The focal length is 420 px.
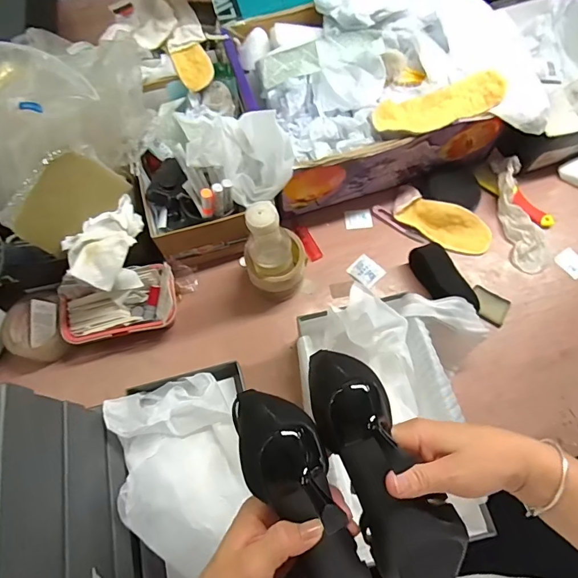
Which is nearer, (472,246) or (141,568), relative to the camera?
(141,568)

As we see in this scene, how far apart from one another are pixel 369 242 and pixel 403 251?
57mm

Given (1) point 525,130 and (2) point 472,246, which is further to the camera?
(2) point 472,246

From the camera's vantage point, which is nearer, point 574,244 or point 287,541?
point 287,541

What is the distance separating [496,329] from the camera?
646 mm

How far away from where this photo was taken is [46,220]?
0.584 metres

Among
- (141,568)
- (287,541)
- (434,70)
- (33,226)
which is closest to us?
(287,541)

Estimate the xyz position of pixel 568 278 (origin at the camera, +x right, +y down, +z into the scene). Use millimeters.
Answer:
(443, -17, 668)

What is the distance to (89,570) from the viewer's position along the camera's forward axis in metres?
0.404

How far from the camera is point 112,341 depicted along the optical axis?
65.3 cm

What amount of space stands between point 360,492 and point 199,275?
0.451 meters

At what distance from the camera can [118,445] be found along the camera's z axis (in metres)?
0.521

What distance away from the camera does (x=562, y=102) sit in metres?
0.741

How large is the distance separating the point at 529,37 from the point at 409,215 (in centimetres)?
43.5

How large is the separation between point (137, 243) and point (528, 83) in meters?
0.600

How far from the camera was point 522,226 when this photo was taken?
0.686 metres

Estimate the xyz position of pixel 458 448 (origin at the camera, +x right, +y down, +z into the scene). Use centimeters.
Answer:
(12.7, 12.0, 31.6)

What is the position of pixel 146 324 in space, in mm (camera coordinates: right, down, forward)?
(-203, 50, 599)

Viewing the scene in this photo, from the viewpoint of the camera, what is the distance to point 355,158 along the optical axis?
1.959ft

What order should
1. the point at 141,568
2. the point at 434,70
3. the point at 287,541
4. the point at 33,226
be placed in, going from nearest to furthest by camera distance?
the point at 287,541
the point at 141,568
the point at 33,226
the point at 434,70

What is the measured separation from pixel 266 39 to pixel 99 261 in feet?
1.518

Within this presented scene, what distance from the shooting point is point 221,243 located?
2.162 ft

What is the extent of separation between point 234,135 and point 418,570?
0.563m
